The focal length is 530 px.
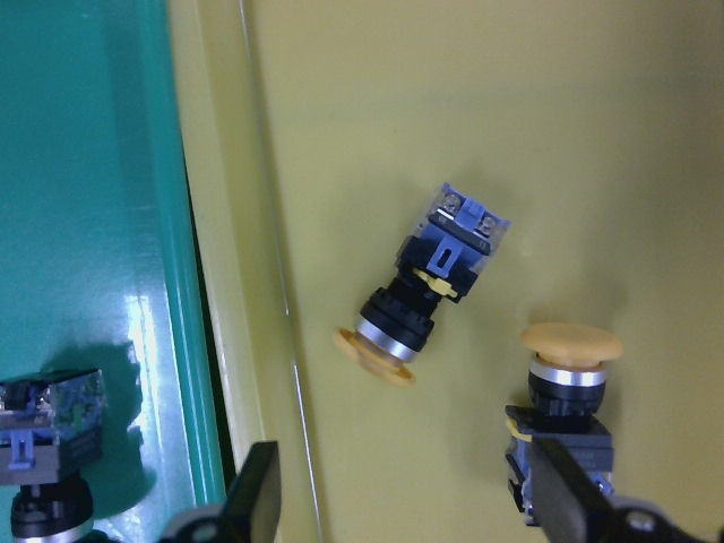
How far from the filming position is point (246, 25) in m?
0.223

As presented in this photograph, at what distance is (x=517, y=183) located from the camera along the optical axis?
0.748 feet

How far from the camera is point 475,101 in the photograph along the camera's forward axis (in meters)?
0.225

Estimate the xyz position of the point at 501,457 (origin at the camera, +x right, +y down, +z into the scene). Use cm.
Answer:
(6.2, 8.4, 23.9)

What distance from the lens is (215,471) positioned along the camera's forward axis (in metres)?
0.212

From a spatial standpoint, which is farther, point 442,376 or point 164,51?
point 442,376

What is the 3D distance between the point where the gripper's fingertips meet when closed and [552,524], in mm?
45

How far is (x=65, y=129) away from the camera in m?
0.227

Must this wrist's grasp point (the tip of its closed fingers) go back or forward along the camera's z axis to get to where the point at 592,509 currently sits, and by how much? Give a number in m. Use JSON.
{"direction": "back", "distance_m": 0.041}

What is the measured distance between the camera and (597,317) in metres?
0.233

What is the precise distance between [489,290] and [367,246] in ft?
0.188

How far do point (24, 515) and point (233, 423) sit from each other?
8.8 centimetres

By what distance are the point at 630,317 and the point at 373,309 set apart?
116 mm

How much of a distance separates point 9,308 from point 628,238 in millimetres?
275

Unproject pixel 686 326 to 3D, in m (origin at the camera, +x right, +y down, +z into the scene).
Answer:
(0.142, 0.024, 0.232)

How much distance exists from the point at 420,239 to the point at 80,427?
0.521ft

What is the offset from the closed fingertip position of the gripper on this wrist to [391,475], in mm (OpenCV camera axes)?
(1, 35, 80)

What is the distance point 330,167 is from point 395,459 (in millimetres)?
134

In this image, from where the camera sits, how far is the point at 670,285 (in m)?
0.231

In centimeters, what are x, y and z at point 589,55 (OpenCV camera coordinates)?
(9.6, -9.2, 22.3)

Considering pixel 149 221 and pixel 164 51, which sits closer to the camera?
pixel 164 51

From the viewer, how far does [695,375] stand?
0.234 metres

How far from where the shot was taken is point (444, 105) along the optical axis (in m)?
0.225

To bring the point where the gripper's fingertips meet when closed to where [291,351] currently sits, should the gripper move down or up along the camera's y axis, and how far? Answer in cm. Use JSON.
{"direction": "up", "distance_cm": 2.2}
